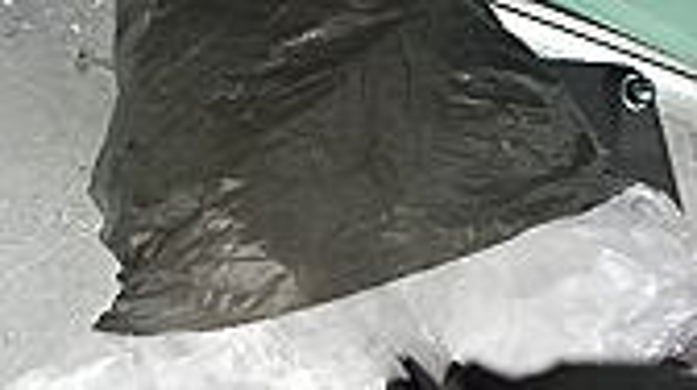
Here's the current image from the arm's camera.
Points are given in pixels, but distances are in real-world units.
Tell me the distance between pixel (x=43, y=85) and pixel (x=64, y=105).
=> Close to 3.7 cm.
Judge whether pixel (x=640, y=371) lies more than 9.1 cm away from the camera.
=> Yep
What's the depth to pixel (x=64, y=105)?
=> Its depth is about 56.5 cm.
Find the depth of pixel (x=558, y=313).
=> 14.1 cm.
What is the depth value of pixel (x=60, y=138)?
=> It's 56.1 cm away.
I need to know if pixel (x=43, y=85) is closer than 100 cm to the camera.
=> Yep
